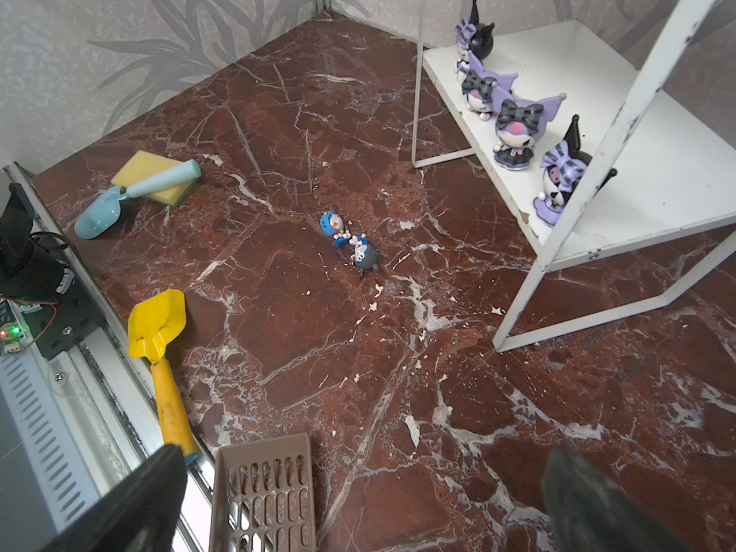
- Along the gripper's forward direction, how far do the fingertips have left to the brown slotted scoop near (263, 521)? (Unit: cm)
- 12.8 centimetres from the fingertips.
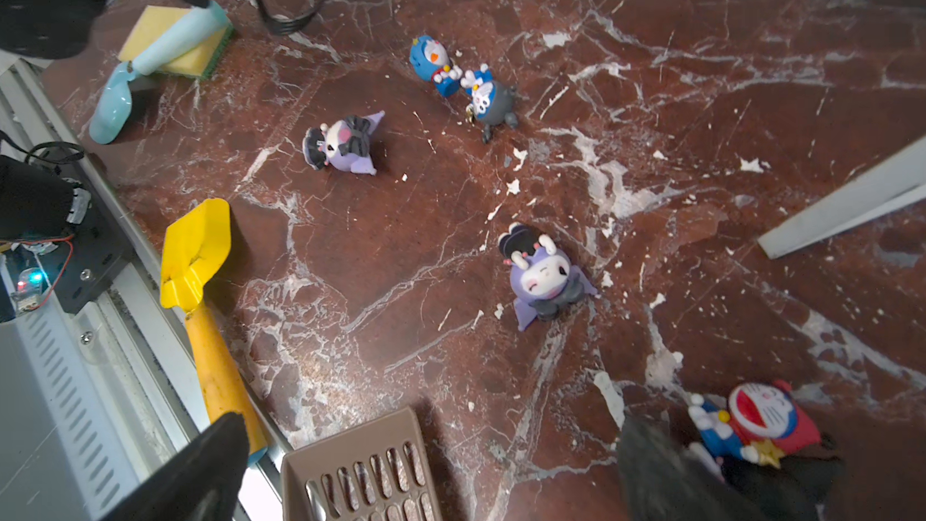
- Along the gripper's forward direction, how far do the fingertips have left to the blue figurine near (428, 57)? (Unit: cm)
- 25.1 centimetres from the fingertips.
